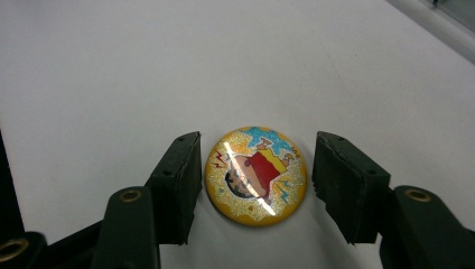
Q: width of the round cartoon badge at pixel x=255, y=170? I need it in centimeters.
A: About 4.3 cm
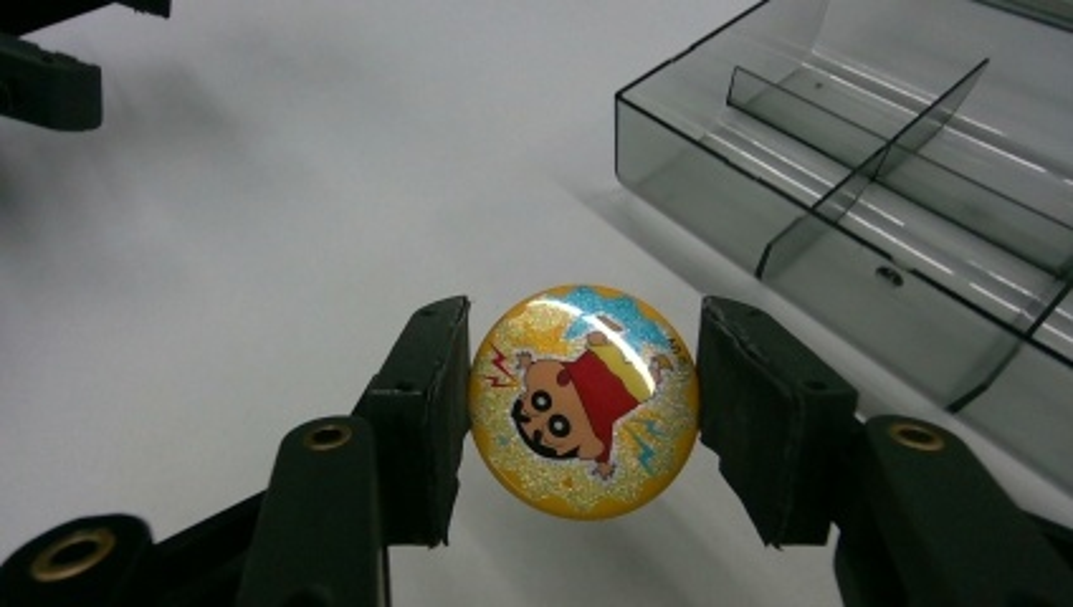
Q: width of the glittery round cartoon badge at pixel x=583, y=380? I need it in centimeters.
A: About 3.8 cm
